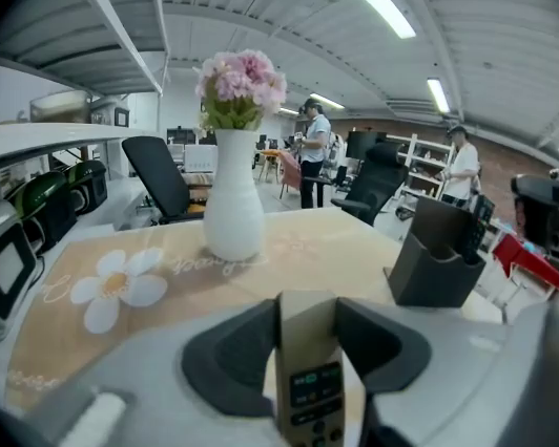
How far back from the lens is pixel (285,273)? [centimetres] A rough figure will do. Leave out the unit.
26
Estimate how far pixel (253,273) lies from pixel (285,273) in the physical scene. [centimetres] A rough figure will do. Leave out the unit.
5
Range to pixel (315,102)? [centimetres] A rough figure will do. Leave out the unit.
160
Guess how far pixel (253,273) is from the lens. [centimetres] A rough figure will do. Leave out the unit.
25
